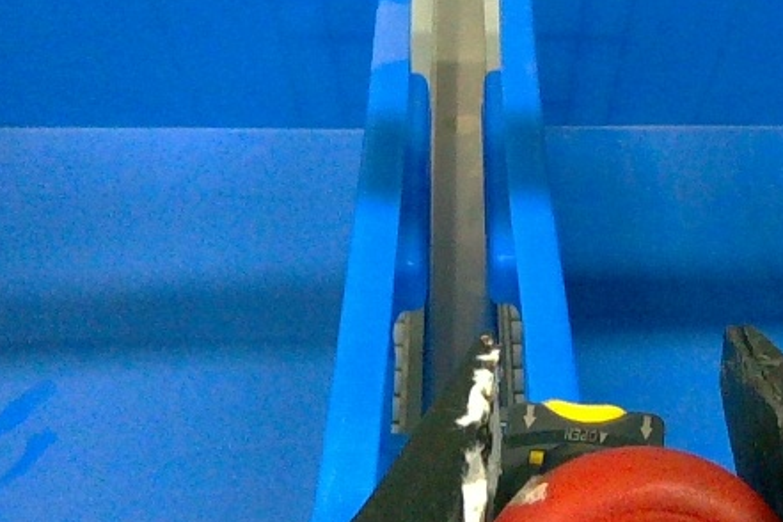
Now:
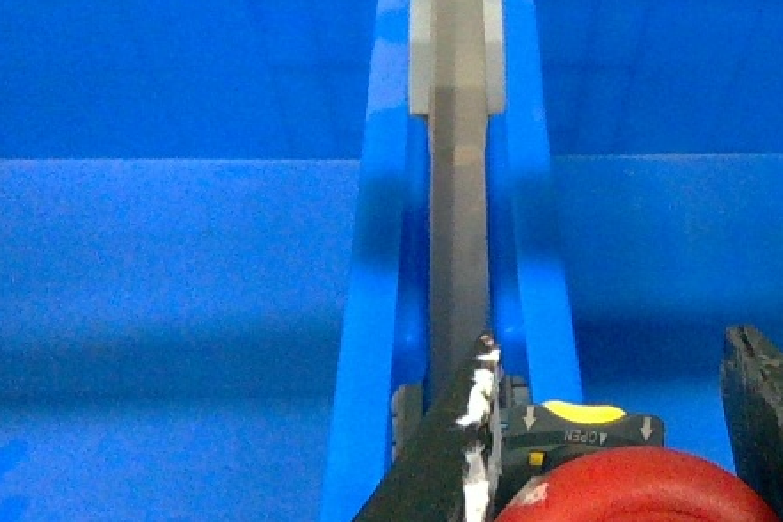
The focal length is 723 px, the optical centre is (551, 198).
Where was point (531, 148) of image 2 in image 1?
[523, 97]
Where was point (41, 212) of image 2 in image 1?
[63, 175]
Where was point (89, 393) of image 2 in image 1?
[110, 340]
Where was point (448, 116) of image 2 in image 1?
[448, 87]
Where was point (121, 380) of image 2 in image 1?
[140, 329]
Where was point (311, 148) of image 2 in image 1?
[318, 117]
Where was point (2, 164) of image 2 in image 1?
[26, 131]
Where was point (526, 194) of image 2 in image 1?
[518, 137]
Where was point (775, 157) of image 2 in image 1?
[762, 129]
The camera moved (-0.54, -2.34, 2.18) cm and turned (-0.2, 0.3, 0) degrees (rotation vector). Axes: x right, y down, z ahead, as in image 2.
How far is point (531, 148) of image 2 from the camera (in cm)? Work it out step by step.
In image 1: (523, 97)
Lens distortion: small
Corrected for the turn = (523, 97) rotated by (0.2, -0.3, 0) degrees = (519, 94)
Disparity in y = 94 - 148 = -54 px
Pixels from centre = 94 - 198 = -104 px
Depth = (focal length · move down - pixels from centre · move ahead) / disparity = (723 · (-2.34) - (-104) · 2.18) / (-54) = (-1691.82 - (-226.72)) / (-54) = -1465.1 / (-54) = 27.1 cm
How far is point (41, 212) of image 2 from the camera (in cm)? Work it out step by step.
In image 1: (63, 175)
Lens distortion: small
Corrected for the turn = (63, 175) rotated by (0.2, -0.3, 0) degrees = (57, 172)
Disparity in y = 172 - 212 = -40 px
Pixels from centre = 172 - 198 = -26 px
Depth = (focal length · move down - pixels from centre · move ahead) / disparity = (723 · (-2.34) - (-26) · 2.18) / (-40) = (-1691.82 - (-56.68)) / (-40) = -1635.14 / (-40) = 40.9 cm
